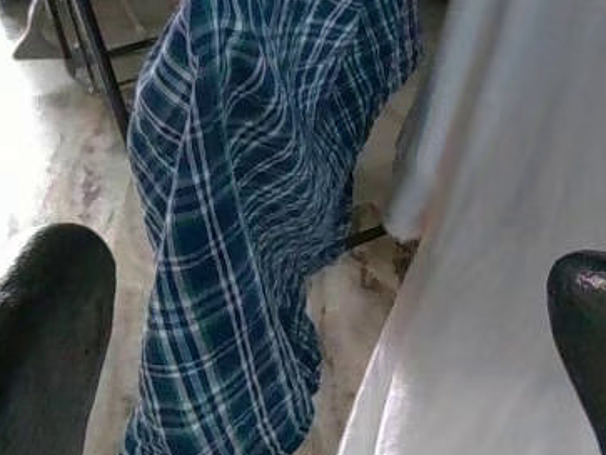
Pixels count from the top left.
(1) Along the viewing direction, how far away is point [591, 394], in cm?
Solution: 8.8 cm
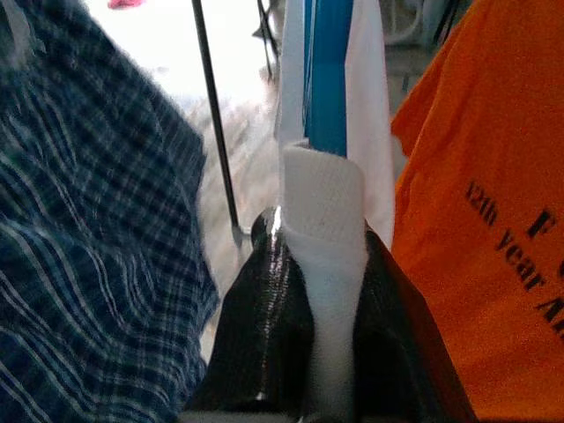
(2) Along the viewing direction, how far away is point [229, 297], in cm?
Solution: 6.2 cm
